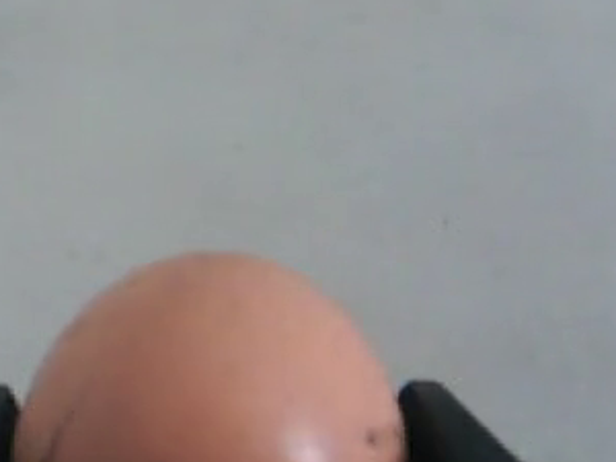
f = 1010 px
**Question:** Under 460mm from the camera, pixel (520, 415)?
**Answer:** yes

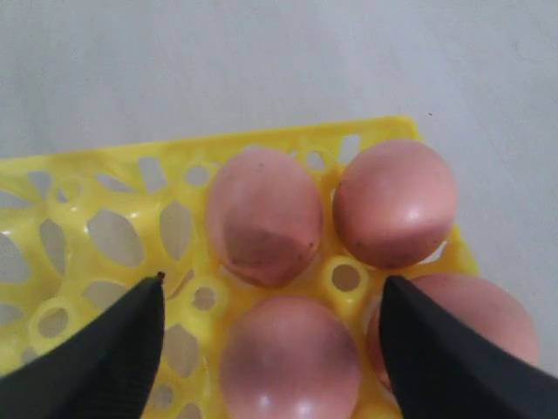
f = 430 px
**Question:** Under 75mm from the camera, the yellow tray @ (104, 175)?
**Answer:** no

